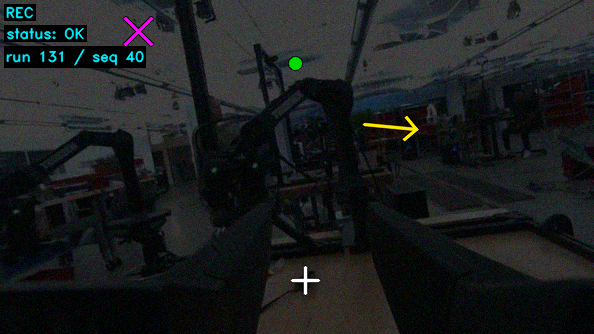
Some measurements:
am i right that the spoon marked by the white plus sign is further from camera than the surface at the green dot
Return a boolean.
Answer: false
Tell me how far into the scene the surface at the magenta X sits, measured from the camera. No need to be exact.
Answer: roughly 13ft
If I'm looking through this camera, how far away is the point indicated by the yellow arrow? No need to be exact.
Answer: roughly 18ft
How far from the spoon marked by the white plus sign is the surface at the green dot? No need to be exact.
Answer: roughly 17ft
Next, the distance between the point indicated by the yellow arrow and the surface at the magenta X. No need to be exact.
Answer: roughly 15ft
